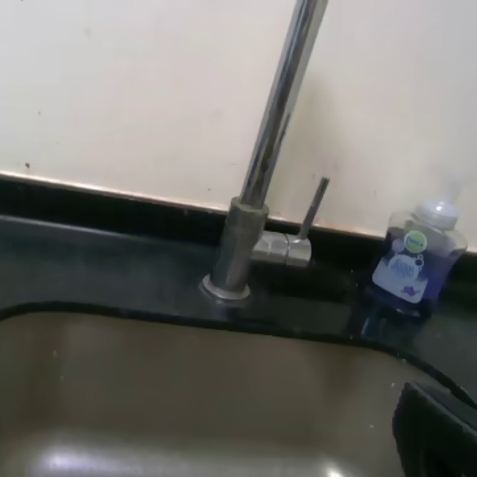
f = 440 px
Q: Once the picture is rotated 180 degrees, which would have the smaller top-origin y pixel value, the soap bottle at (415,259) or the faucet at (273,146)?
A: the soap bottle
Q: Going straight to the faucet at (273,146) from the soap bottle at (415,259), does the wrist move toward the image's right or left side?
A: left
Q: From the camera's view, which side of the faucet at (273,146) should you push, right or left, to slide it away from the soap bottle at (415,259)?
A: right
